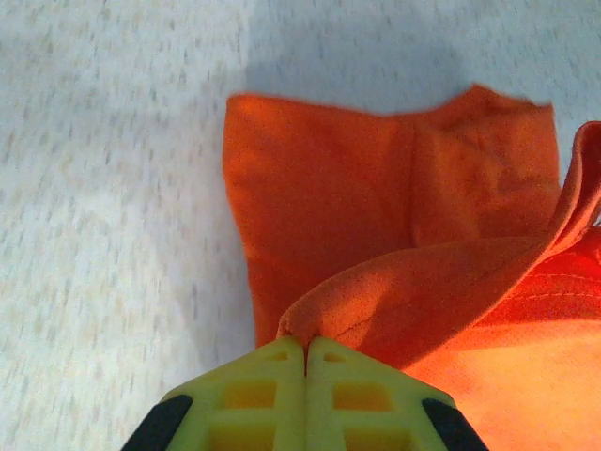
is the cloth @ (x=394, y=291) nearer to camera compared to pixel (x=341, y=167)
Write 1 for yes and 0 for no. 1
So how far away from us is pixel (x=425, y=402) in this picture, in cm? 6.1
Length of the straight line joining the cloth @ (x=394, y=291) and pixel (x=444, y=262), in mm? 23
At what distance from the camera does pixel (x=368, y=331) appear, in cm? 12.4
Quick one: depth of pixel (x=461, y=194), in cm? 23.5
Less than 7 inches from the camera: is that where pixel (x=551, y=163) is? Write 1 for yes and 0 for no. 0
